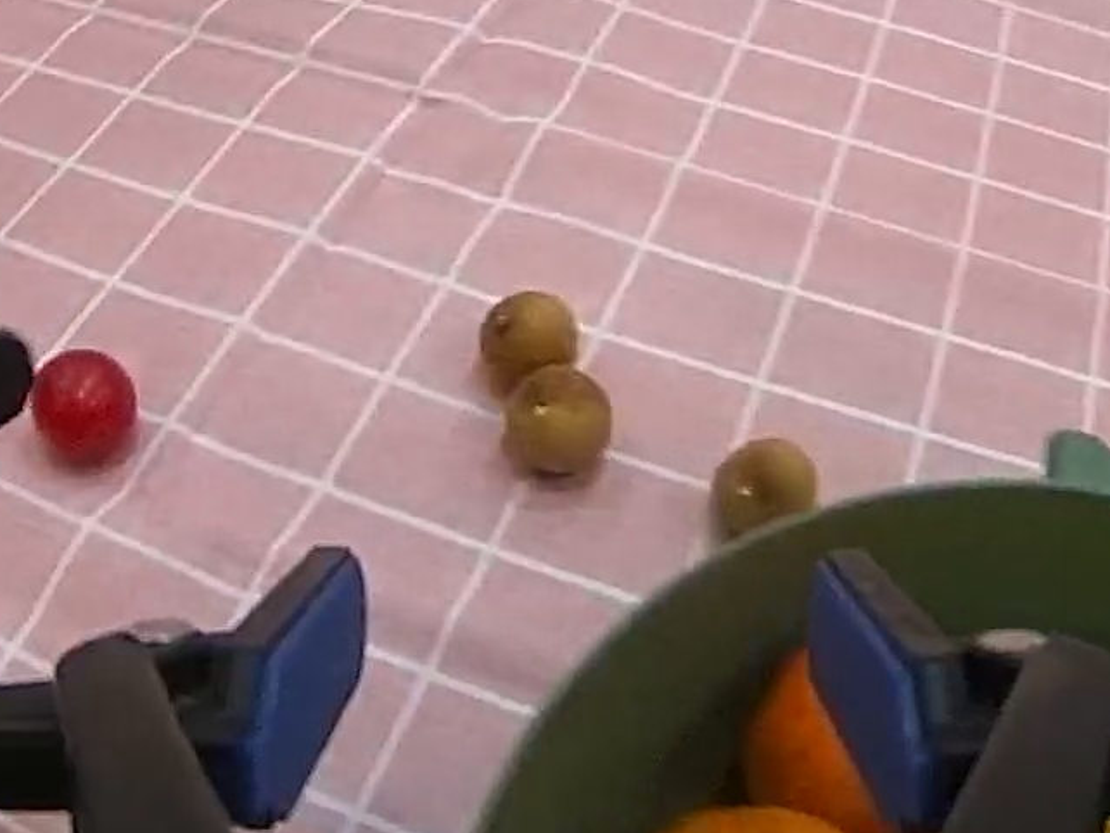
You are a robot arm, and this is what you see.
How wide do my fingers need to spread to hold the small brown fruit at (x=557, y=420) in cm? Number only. 2.6
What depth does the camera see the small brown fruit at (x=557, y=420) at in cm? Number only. 31.6
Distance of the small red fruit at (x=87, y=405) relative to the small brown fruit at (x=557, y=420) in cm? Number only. 12.1
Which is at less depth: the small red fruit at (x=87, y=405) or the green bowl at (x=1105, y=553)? green bowl
